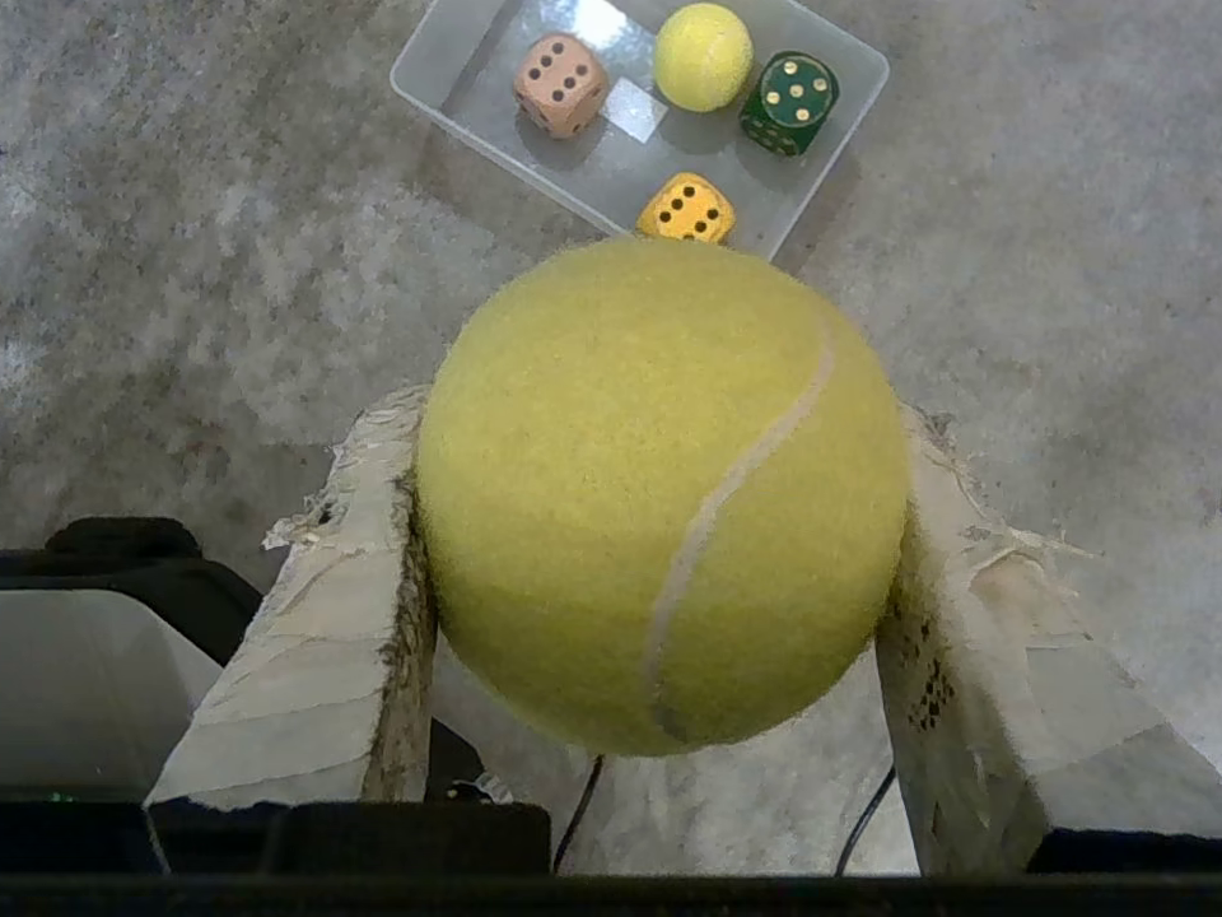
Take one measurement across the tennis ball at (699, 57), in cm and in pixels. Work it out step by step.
Physical span ≈ 6.4 cm
Edges: (654, 57), (752, 57)
Span in pixels = 752 - 654 = 98 px
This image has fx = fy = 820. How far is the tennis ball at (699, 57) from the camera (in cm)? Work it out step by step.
Depth = focal length × physical span / span in pixels = 820 × 6.4 / 98 = 53.6 cm
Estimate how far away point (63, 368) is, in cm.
61.3
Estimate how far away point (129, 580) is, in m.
0.37
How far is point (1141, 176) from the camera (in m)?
0.58
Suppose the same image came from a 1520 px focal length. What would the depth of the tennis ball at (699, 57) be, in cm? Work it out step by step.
Depth = focal length × physical span / span in pixels = 1520 × 6.4 / 98 = 99.3 cm
